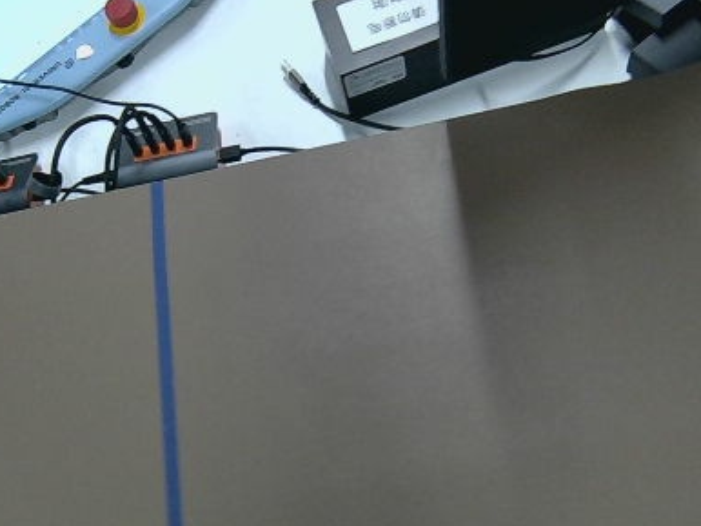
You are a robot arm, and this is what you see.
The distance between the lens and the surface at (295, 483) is 0.526 meters.
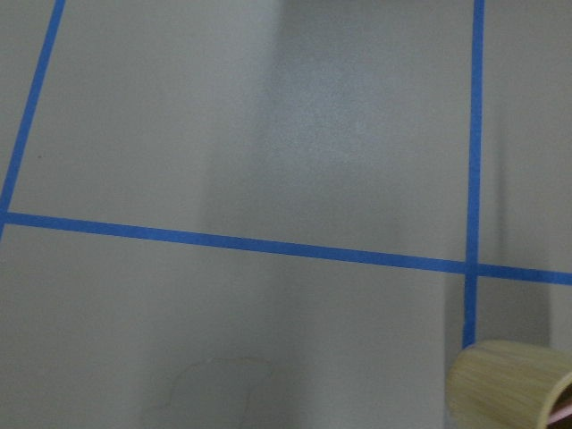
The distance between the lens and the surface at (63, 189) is 0.359 meters.
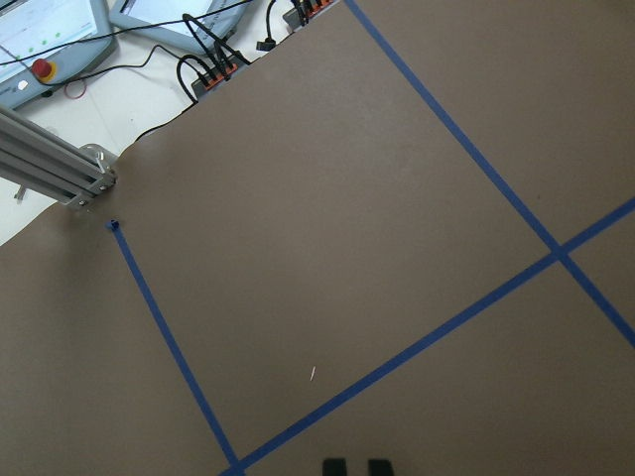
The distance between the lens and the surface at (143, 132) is 0.726 meters.
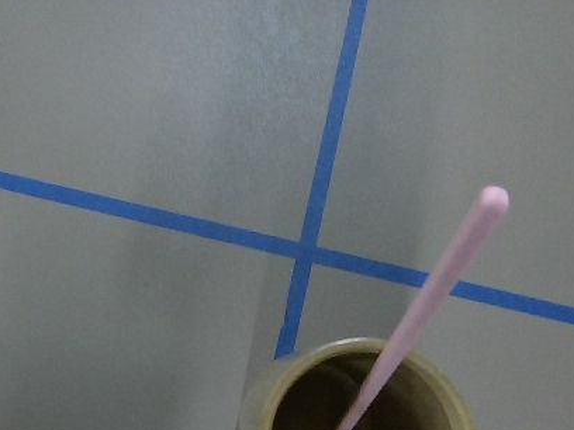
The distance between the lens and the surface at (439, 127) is 0.411 meters.
